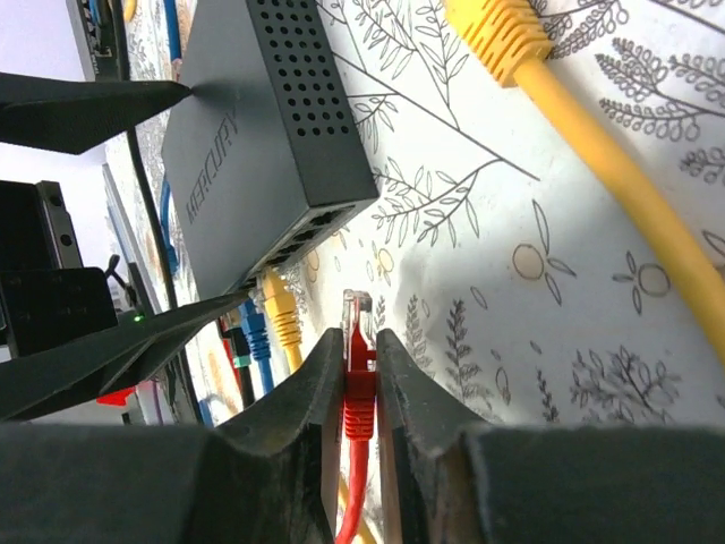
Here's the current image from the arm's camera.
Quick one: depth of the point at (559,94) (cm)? 9.0 cm
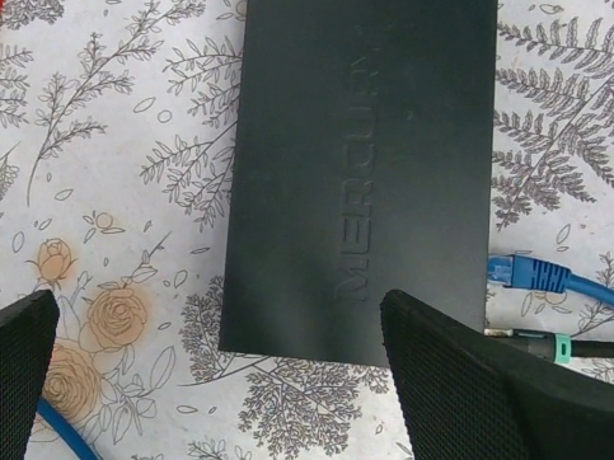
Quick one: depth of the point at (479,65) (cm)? 22.3 cm
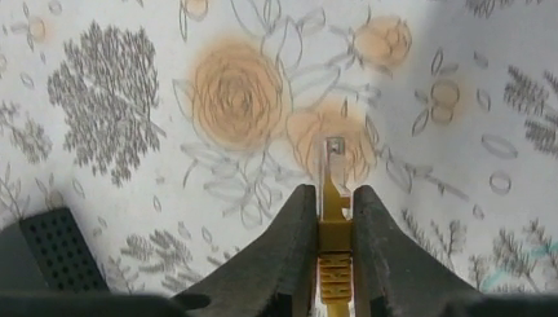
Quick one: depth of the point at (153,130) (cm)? 22.3 cm
